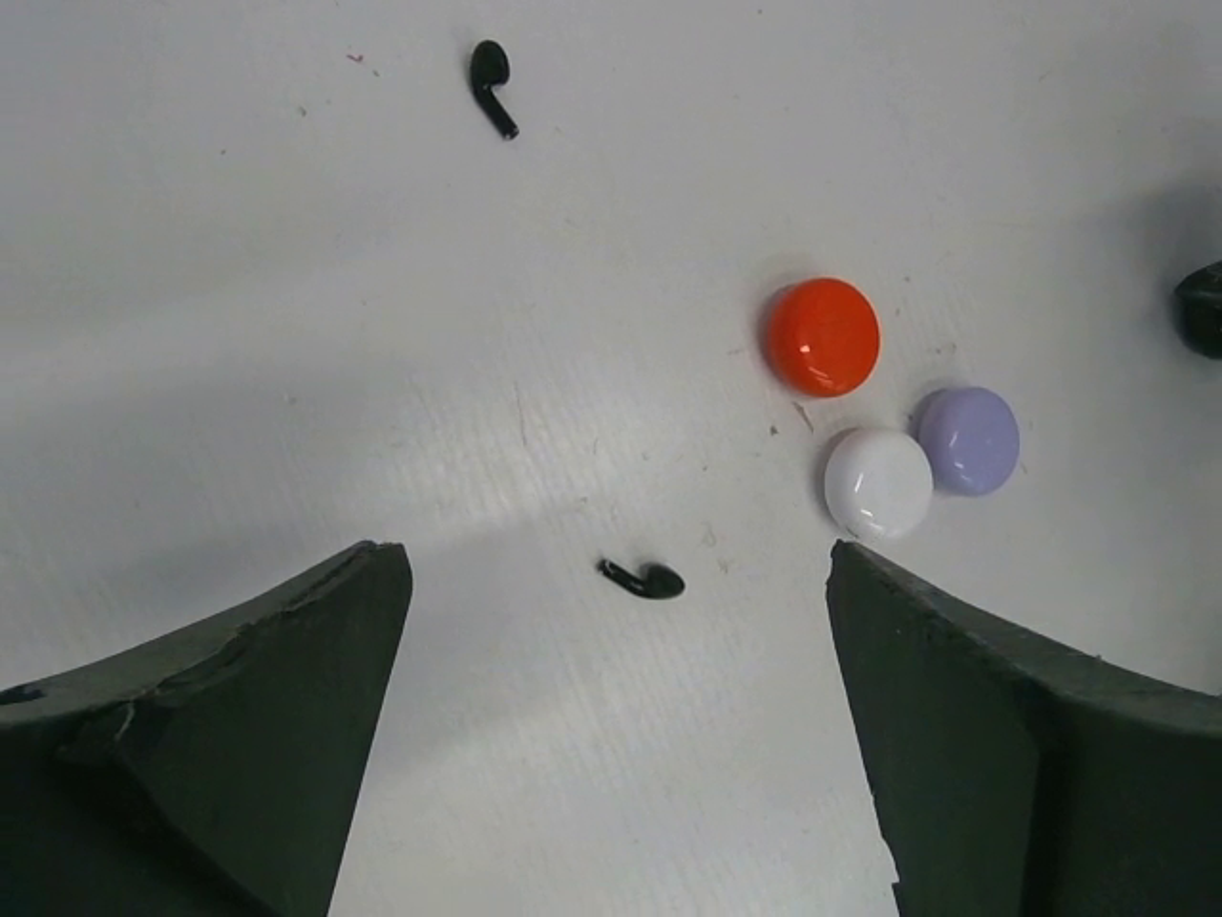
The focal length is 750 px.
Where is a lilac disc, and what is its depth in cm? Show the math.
Position in the image: (969, 428)
Endpoints: (969, 388), (969, 493)
Span in pixels = 493 - 388 = 105 px
True span ≈ 4.6 cm
Depth = focal length * true span / span in pixels = 750 * 4.6 / 105 = 32.9 cm
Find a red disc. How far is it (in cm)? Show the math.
Position in the image: (821, 325)
Endpoints: (823, 279), (823, 396)
Span in pixels = 396 - 279 = 117 px
True span ≈ 4.7 cm
Depth = focal length * true span / span in pixels = 750 * 4.7 / 117 = 30.1 cm
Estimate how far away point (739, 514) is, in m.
0.306
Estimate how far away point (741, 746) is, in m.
0.303
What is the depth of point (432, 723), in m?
0.261
